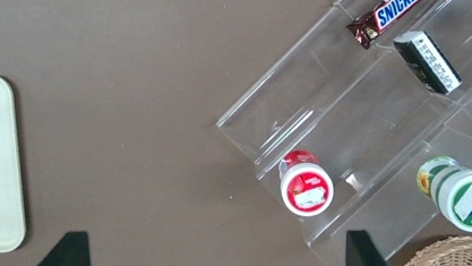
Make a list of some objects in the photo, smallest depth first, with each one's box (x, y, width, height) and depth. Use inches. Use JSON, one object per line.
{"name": "red and white container", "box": [278, 149, 56, 68], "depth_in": 16.9}
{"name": "small black box", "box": [394, 31, 68, 63], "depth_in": 18.2}

